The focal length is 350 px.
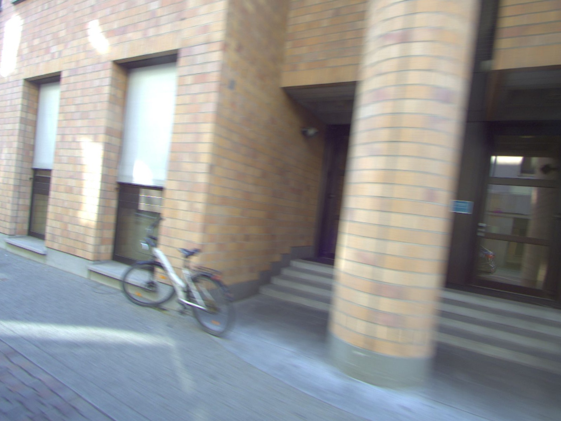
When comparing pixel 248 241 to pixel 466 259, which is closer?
pixel 248 241

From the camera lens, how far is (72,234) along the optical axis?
579 cm

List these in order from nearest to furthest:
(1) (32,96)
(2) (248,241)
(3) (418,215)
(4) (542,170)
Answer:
1. (3) (418,215)
2. (2) (248,241)
3. (1) (32,96)
4. (4) (542,170)

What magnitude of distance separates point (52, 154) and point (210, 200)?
442 cm

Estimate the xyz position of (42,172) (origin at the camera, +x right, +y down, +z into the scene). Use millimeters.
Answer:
(-5228, -798, 7325)

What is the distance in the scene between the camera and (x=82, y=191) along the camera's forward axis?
568cm

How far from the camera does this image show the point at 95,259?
18.0 feet

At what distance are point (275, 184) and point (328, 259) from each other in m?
2.57

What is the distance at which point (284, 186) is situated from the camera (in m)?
6.34

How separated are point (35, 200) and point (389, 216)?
24.6ft

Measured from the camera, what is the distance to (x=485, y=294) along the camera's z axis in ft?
19.3

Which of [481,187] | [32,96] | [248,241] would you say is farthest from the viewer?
[32,96]

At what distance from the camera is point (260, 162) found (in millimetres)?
5507

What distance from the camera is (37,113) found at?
23.5 feet

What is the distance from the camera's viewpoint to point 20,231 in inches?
278

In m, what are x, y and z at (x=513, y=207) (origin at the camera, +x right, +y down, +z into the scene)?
(6.01, -0.06, 9.32)

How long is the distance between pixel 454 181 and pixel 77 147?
5758 mm

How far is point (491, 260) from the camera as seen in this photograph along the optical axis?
971 cm

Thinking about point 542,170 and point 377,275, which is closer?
point 377,275

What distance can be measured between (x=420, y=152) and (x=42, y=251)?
647 centimetres

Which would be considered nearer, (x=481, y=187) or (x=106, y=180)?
(x=106, y=180)

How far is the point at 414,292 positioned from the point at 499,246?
7695mm

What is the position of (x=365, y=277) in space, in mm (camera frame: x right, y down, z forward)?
(801, 609, 3318)
